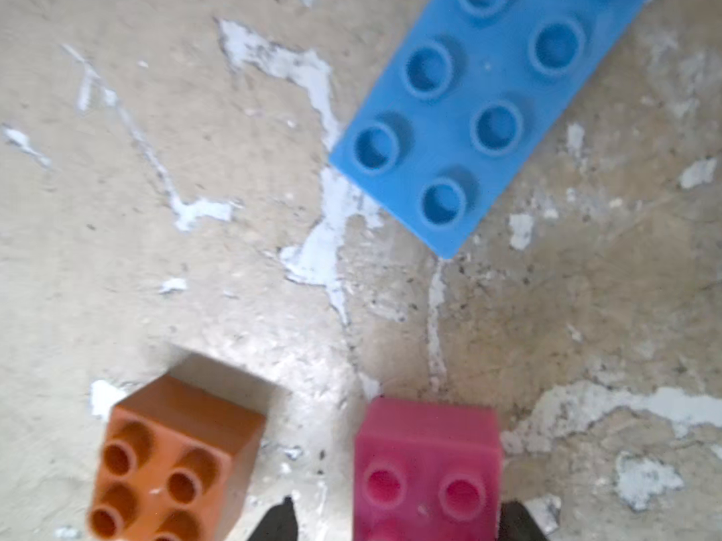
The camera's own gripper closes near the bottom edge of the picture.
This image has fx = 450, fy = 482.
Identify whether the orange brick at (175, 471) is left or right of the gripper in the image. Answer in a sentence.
From the hand's current position, the orange brick at (175, 471) is to the left.
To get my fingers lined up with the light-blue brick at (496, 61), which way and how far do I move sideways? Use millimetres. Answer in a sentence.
The sideways correction needed to align the end effector with the light-blue brick at (496, 61) is 19 millimetres to the right.
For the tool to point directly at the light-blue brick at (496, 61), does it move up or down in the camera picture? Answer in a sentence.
To line up on the light-blue brick at (496, 61), the camera view shows the gripper should go up.
